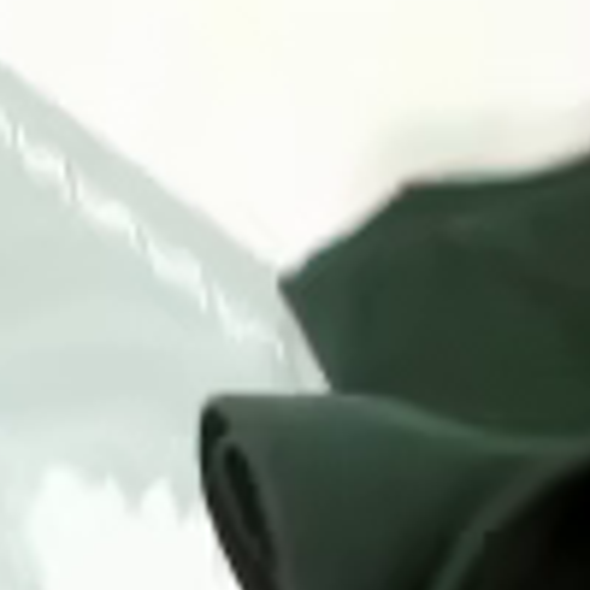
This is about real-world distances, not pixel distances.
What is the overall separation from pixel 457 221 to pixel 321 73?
0.06 meters

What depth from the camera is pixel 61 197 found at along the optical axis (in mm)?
447

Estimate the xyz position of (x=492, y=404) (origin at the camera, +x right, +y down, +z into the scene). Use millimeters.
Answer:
(48, 26, 327)

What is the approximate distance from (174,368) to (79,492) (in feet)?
0.20

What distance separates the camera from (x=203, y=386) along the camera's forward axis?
399 millimetres

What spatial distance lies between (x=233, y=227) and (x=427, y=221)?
0.234ft

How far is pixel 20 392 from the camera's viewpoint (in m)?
0.46

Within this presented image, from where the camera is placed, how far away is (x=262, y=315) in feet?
1.26

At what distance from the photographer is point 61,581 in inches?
17.44

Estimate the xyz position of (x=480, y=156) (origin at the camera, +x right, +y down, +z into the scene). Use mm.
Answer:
(45, -33, 337)

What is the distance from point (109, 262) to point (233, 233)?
0.06 metres

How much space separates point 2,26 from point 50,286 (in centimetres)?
8.9

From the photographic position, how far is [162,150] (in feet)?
1.36

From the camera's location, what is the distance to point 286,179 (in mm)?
380

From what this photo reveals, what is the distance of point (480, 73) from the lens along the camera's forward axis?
33.9 cm

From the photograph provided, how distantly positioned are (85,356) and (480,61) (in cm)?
16.7

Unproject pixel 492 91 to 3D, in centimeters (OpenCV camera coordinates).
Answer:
(4.8, -4.8, 33.6)

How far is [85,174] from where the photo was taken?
43.9 cm

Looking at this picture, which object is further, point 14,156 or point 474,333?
point 14,156
